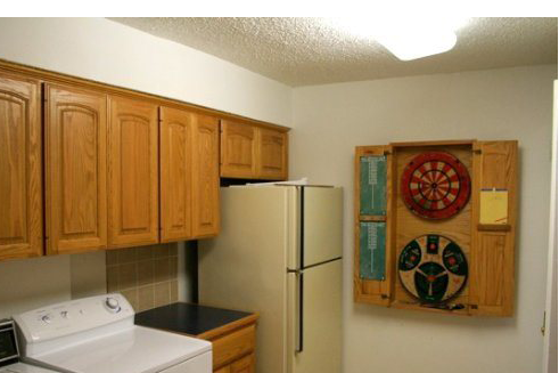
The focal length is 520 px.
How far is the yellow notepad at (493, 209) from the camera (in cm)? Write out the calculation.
Opposite edges: (494, 189), (494, 225)
Actual span ≈ 21.2 cm
Apparent span = 225 − 189 = 36 px
Distance = focal length × actual span / apparent span = 520 × 21.2 / 36 = 306.2 cm
